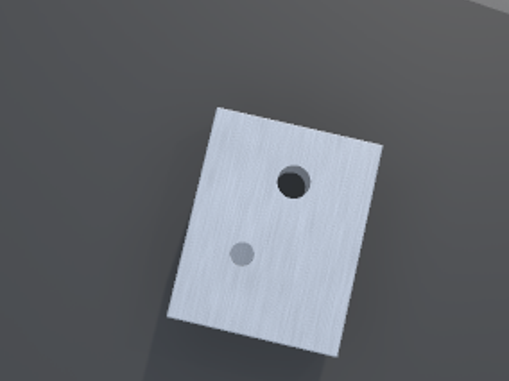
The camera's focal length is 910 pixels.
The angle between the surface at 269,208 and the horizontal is 0 deg.
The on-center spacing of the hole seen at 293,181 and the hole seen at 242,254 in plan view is 3.5 centimeters.
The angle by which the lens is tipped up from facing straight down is 3 deg.
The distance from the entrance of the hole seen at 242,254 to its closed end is 0.5 centimeters.
